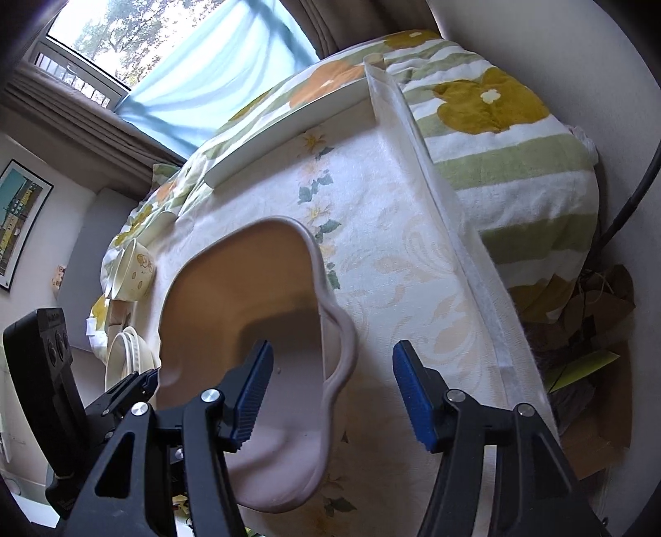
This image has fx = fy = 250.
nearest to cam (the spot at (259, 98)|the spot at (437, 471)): spot at (437, 471)
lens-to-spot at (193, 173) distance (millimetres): 843
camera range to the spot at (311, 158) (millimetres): 221
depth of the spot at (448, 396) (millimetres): 72
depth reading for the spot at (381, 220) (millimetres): 160
